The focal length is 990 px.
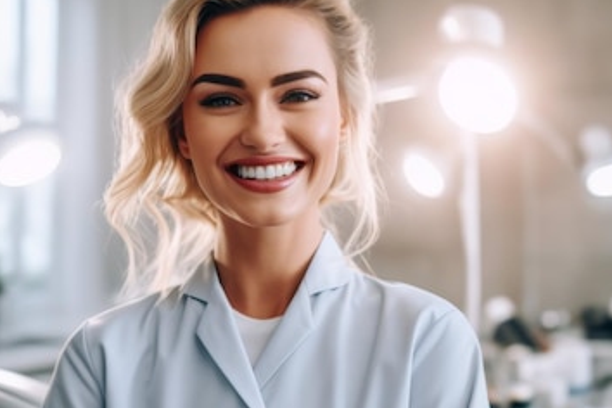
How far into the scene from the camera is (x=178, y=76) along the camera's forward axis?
115 centimetres

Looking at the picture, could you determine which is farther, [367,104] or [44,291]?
[44,291]

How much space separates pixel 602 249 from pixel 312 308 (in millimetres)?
4021

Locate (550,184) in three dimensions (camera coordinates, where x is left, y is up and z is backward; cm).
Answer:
(-125, 10, -511)

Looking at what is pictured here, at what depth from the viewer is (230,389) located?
1.13 meters

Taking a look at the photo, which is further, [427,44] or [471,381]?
[427,44]

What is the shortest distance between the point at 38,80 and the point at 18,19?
0.31 metres

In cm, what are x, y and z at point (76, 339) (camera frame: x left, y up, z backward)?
(27, -16, -117)

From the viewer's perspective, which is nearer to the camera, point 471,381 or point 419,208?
point 471,381

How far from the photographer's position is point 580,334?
15.0 feet

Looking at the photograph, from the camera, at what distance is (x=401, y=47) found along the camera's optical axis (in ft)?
18.2

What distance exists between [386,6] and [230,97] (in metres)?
4.57

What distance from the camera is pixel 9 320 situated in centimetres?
417

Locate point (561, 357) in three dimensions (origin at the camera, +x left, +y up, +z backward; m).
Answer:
(-0.81, -0.49, -3.17)

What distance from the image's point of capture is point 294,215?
3.81ft

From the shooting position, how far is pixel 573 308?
5.02m

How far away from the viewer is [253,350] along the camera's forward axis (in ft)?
3.89

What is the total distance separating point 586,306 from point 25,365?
278cm

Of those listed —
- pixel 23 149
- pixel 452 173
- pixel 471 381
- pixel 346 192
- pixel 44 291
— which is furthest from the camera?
pixel 44 291

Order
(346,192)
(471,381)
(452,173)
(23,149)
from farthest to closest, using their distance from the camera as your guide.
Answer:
(452,173)
(23,149)
(346,192)
(471,381)

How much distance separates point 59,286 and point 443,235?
6.76 feet

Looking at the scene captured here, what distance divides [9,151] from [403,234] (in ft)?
11.7

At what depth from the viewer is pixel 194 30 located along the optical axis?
3.81ft
